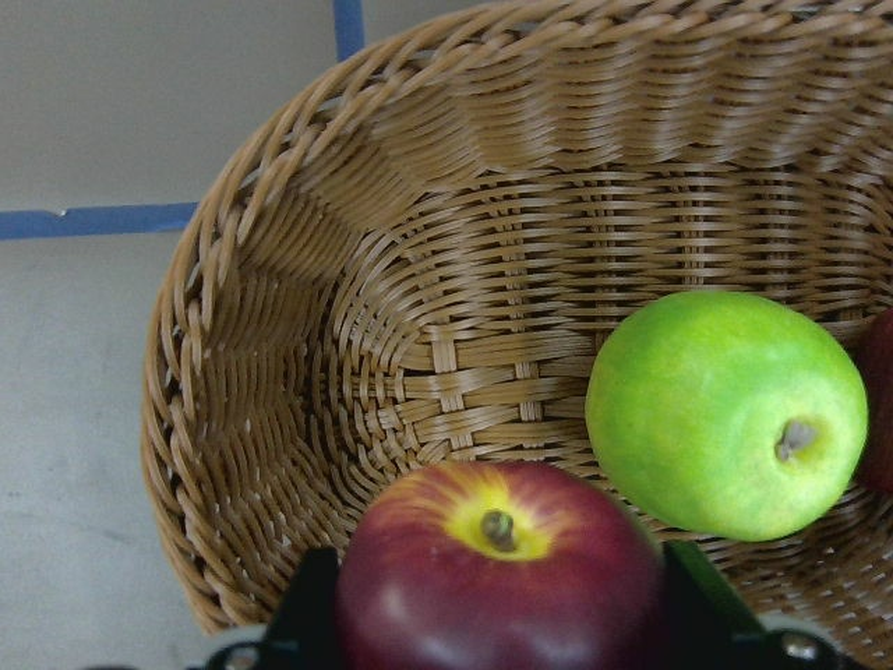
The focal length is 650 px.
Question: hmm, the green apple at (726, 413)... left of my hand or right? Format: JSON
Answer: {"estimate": "right"}

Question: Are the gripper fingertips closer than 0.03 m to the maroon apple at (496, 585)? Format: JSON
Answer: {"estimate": false}

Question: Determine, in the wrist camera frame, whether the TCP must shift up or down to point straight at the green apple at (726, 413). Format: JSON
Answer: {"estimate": "up"}

